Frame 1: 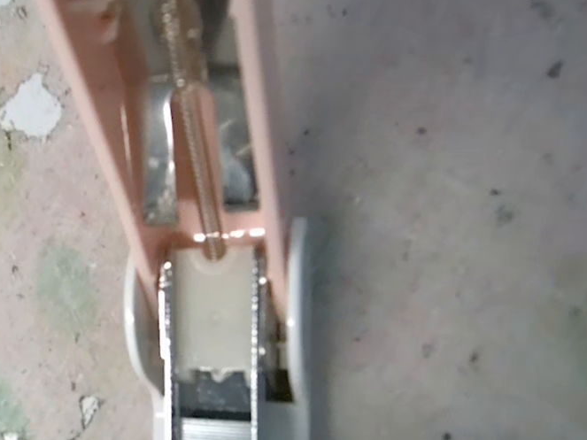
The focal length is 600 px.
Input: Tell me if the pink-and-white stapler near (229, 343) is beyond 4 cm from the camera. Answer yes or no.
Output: yes
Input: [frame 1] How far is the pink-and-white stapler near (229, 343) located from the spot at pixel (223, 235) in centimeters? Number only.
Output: 1.6
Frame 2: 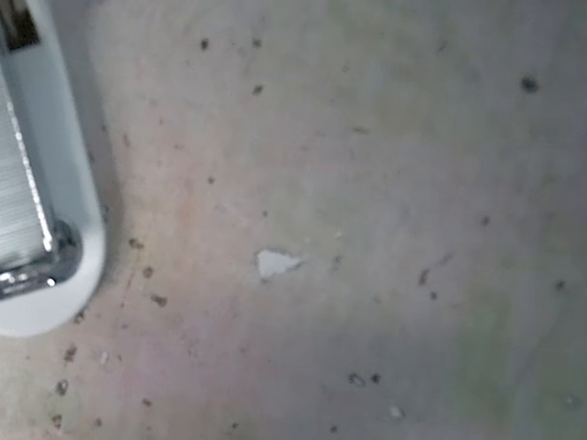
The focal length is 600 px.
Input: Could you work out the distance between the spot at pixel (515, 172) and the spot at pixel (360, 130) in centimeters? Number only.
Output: 2.5
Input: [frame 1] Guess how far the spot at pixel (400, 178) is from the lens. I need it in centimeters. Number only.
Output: 11.9
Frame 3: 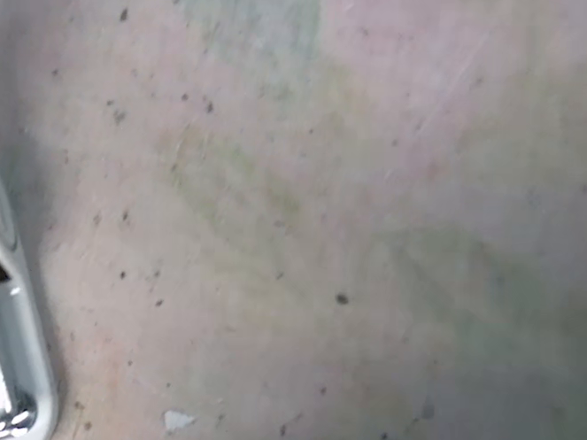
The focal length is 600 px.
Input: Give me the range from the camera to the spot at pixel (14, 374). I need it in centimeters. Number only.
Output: 11.7
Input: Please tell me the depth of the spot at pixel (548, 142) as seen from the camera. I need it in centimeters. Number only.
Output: 15.8
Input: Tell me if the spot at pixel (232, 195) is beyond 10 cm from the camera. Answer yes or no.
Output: yes
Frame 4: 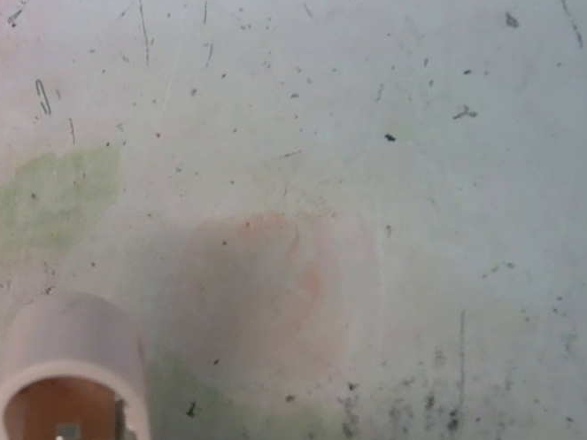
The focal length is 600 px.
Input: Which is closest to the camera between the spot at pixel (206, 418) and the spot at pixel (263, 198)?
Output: spot at pixel (206, 418)
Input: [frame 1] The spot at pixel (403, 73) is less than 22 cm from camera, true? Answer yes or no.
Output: yes
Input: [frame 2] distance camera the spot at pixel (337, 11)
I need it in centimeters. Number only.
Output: 10.3
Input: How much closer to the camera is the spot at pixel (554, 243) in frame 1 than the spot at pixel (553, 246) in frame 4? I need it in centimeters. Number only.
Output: 5.9
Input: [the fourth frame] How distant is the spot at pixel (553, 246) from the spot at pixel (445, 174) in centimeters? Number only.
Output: 2.9
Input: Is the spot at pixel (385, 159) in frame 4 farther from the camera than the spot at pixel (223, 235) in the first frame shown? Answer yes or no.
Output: yes
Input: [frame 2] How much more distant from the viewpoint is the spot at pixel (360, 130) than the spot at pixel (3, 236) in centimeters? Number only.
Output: 2.8
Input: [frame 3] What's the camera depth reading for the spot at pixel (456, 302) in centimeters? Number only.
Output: 14.7
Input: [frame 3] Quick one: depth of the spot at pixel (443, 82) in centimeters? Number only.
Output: 15.7
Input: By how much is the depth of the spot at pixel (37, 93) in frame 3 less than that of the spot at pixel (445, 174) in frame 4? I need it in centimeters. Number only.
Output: 3.8
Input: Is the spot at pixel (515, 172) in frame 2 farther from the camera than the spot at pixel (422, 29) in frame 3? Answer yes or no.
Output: no
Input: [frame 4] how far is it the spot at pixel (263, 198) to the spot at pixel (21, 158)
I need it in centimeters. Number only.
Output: 6.9
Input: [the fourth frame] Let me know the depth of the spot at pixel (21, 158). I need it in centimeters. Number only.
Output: 16.3
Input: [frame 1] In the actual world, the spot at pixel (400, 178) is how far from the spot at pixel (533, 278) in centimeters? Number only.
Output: 2.6
